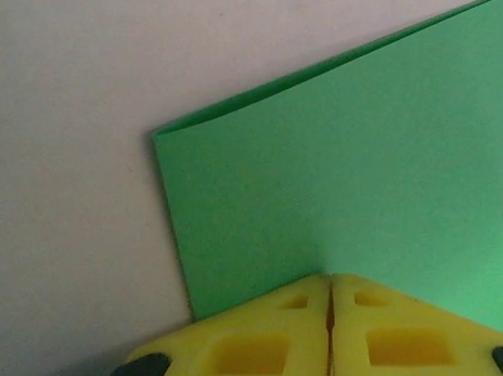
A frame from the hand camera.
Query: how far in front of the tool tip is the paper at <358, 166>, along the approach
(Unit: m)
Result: 0.011m
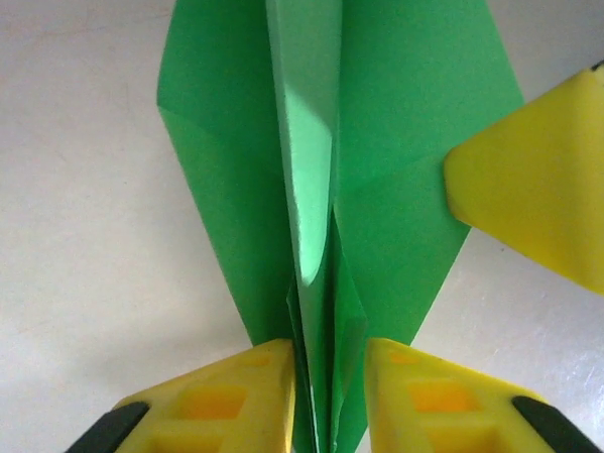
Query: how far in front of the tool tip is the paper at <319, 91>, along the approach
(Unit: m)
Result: 0.008m
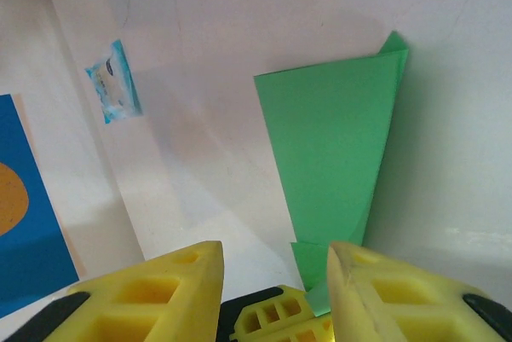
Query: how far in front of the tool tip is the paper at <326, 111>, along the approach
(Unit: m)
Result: 0.079m
